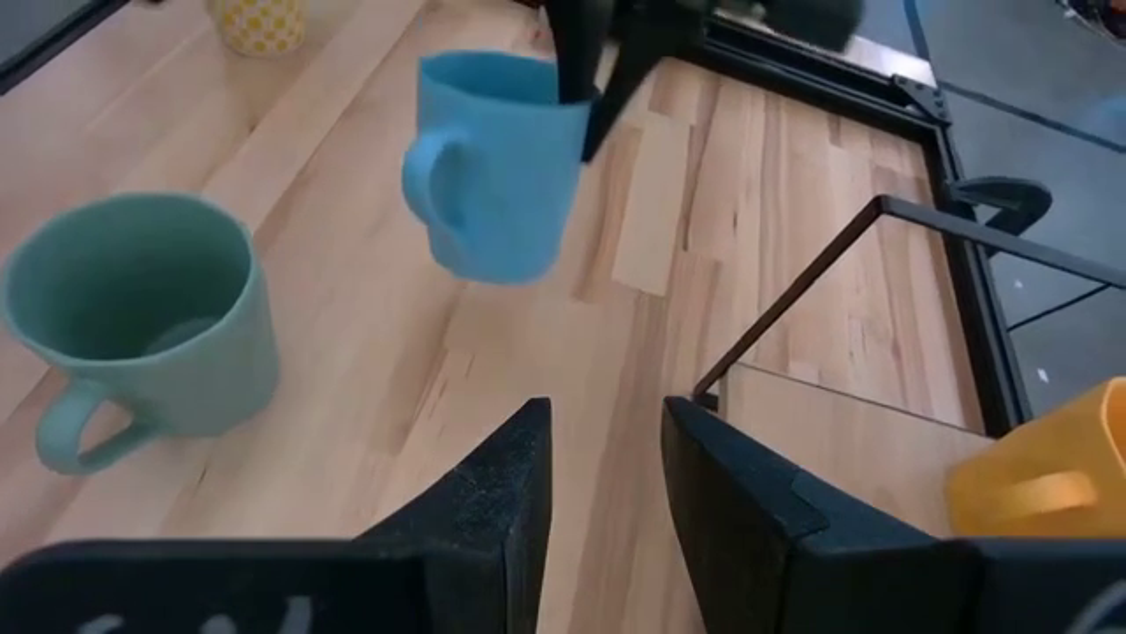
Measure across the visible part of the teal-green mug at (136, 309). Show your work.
True size: about 11.0 cm
Opposite edges: (108, 200), (169, 435)
Size in pixels = sqrt((169 - 108)^2 + (435 - 200)^2) = 243 px
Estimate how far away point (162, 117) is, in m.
0.395
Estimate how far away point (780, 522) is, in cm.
6.2
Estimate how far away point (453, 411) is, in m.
0.329
